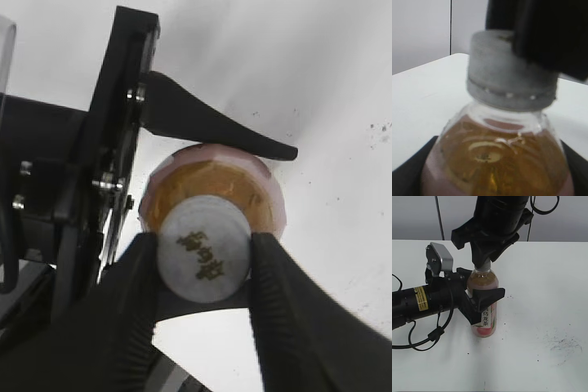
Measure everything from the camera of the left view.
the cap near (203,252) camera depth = 103 millimeters.
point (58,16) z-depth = 321 millimeters.
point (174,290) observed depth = 107 millimeters.
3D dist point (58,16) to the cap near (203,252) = 292 millimeters.
